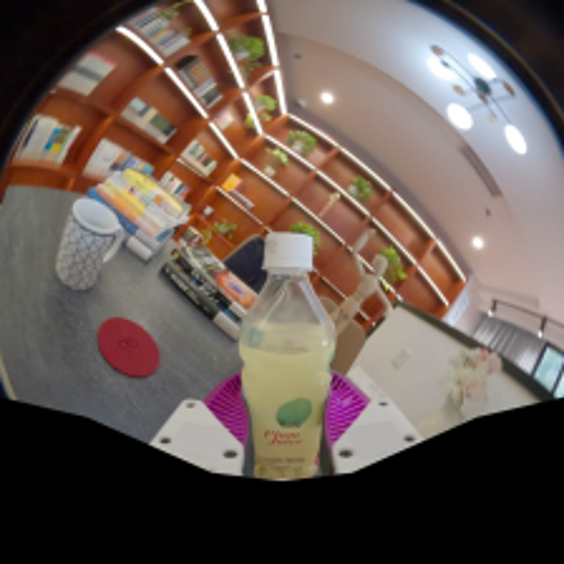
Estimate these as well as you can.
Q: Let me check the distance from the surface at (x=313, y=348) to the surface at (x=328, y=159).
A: approximately 251.9 cm
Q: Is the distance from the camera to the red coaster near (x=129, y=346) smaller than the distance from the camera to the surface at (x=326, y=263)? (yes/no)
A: yes
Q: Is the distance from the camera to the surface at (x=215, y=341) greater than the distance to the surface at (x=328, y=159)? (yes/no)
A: no
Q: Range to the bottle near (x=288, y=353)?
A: approximately 9.3 cm
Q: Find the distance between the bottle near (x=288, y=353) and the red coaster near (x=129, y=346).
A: approximately 22.3 cm
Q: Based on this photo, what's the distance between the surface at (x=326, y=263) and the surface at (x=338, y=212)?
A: approximately 59.5 cm
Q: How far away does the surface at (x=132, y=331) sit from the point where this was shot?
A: approximately 22.8 cm
